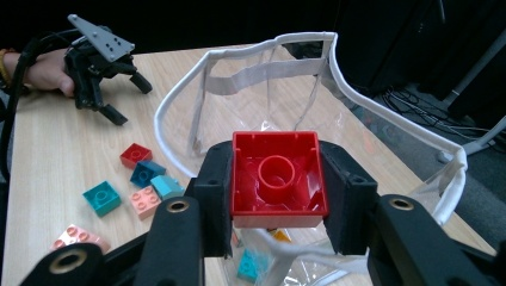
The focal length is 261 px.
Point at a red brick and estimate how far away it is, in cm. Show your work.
Location: (277, 179)
Opposite edges: (279, 131), (279, 227)
Apparent size = 227 - 131 = 96 px
Actual size ≈ 3.5 cm
Distance = focal length * actual size / apparent size = 261 * 3.5 / 96 = 9.5 cm
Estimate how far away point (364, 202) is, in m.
0.073
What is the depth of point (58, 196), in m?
0.338
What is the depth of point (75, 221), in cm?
32.1
